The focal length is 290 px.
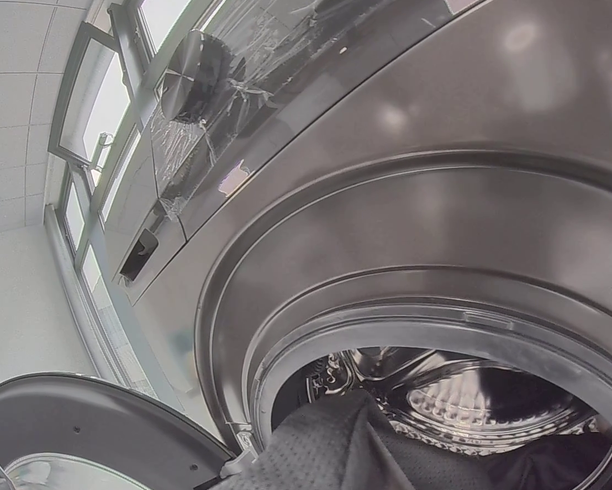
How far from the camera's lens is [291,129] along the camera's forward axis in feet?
0.45

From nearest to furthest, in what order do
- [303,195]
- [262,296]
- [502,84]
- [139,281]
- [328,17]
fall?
[502,84], [328,17], [303,195], [262,296], [139,281]

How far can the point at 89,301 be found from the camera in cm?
289.0

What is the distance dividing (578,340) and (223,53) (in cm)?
23.1

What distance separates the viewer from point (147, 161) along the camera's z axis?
22.8cm

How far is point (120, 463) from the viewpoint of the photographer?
0.701 ft

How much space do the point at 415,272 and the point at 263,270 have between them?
9.7 cm

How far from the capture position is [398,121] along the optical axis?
10.8 centimetres

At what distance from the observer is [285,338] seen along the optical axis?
0.601 feet

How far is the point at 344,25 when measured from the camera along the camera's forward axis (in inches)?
4.14

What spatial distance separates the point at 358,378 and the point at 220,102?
0.53 m

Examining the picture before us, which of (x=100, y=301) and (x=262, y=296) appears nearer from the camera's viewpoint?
(x=262, y=296)

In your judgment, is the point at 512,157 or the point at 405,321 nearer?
the point at 512,157

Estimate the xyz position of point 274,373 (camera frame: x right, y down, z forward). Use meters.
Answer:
(-0.024, 0.093, 0.197)

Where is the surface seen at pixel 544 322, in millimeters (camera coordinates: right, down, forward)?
(101, 32, 95)

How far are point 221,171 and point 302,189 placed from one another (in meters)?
0.06

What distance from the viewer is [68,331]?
261.9cm

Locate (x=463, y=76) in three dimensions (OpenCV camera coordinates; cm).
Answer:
(5.7, -6.4, 8.9)

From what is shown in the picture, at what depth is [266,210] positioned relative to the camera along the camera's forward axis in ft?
0.53

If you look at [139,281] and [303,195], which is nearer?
[303,195]

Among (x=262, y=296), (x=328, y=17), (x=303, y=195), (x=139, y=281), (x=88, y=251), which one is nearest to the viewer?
(x=328, y=17)

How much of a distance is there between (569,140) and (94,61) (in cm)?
254.0

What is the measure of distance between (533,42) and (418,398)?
545 millimetres
